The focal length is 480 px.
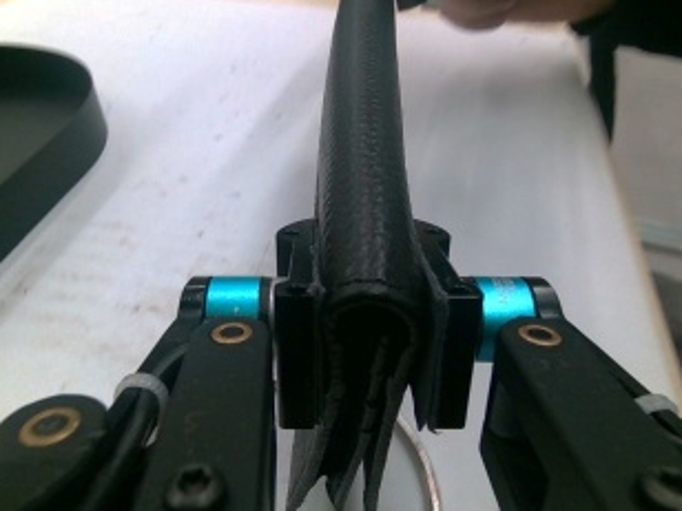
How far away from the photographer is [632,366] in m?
0.186

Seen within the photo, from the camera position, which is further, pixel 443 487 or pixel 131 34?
pixel 131 34

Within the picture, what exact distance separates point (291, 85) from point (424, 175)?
0.418ft

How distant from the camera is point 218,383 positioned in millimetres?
62

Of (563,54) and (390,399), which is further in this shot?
(563,54)

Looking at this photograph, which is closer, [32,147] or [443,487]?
[443,487]

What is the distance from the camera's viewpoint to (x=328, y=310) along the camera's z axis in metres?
0.080

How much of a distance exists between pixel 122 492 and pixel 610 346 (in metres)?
0.190

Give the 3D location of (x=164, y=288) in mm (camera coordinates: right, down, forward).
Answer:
(-75, 14, 202)

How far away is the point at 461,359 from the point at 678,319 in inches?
11.99

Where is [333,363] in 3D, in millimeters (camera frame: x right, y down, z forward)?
(-1, 19, 83)

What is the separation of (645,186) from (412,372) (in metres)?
1.351

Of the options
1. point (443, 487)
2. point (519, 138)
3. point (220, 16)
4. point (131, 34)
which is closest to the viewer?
point (443, 487)

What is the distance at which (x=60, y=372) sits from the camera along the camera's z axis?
0.172 meters

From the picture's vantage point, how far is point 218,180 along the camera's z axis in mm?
255

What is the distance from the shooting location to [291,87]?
12.93 inches

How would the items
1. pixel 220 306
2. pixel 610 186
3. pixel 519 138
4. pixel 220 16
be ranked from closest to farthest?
pixel 220 306 → pixel 610 186 → pixel 519 138 → pixel 220 16

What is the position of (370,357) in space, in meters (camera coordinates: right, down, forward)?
(0.005, 0.018, 0.086)

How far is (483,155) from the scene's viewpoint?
10.99 inches

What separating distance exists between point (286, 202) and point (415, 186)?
0.226 feet

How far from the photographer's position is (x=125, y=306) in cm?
19.5

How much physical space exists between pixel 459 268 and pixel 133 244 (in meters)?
0.149

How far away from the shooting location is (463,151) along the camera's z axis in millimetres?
282
